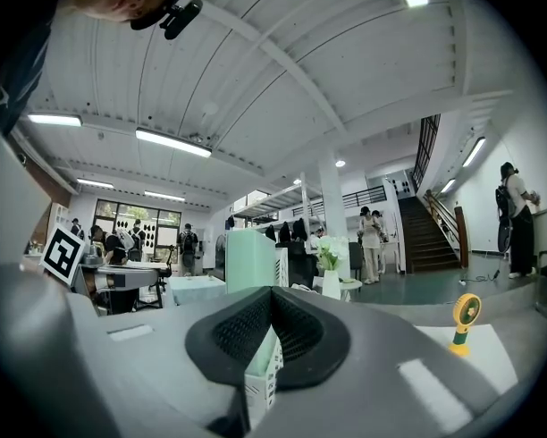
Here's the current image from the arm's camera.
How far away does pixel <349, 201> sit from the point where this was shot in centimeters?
Approximately 646 cm.
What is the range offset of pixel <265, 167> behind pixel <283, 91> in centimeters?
The gap is 168 cm.
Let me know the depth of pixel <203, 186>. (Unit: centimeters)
I'd say 368 cm.
